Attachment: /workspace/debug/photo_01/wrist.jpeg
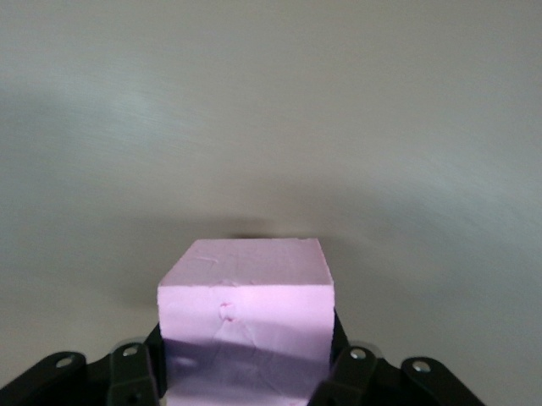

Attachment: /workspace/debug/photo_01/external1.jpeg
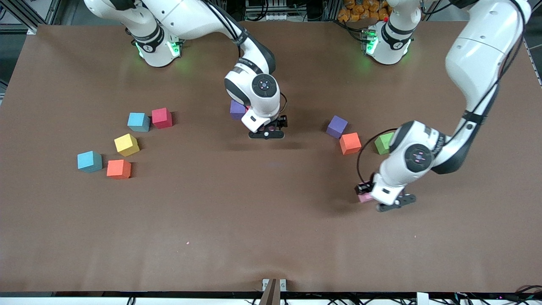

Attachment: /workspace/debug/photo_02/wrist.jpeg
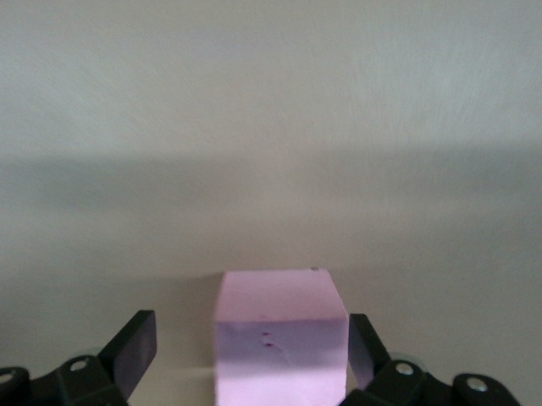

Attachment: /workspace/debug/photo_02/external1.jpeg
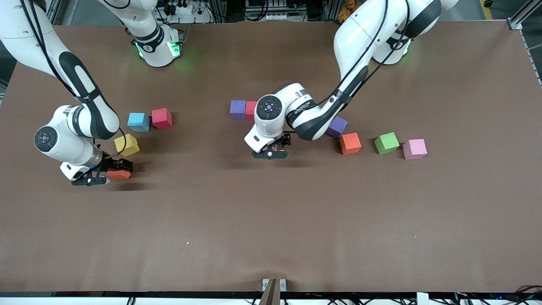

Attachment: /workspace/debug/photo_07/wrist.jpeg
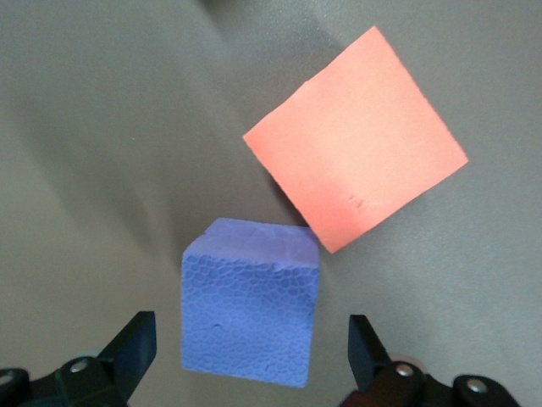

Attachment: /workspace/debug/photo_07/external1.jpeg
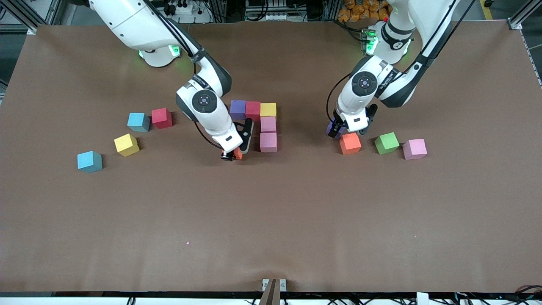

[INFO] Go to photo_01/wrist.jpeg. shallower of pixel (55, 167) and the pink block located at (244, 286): The pink block located at (244, 286).
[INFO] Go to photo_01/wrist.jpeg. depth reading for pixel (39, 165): 0.205 m.
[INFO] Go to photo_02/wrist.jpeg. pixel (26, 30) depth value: 0.174 m.
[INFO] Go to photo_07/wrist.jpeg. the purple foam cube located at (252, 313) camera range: 0.141 m.
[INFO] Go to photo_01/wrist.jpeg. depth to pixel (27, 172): 0.205 m.
